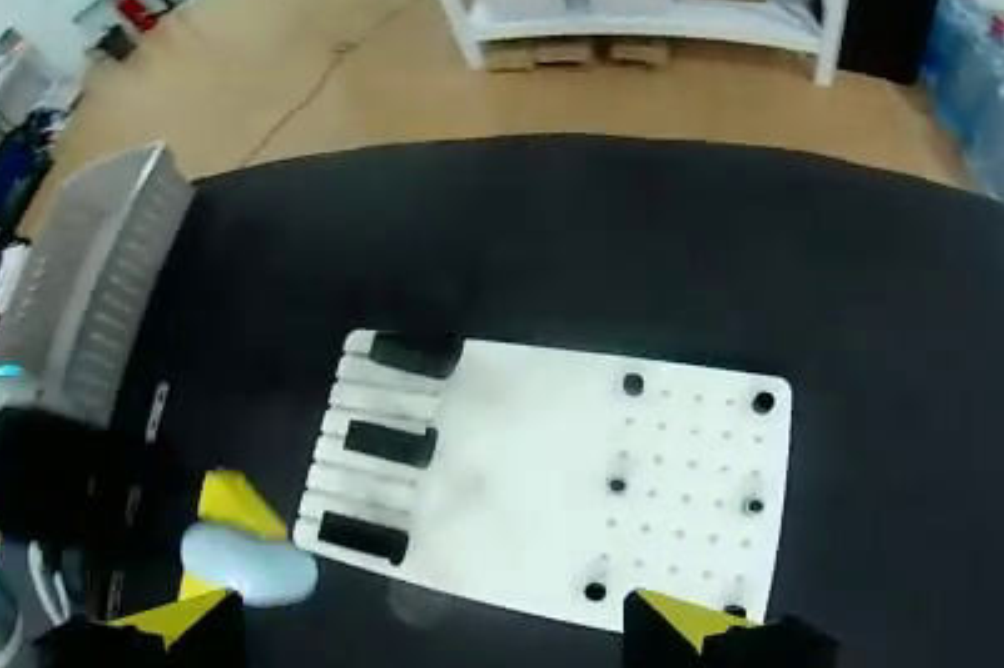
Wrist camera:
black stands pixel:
(x=394, y=444)
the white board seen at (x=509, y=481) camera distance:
0.308 metres
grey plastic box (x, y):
(x=98, y=268)
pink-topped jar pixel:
not visible
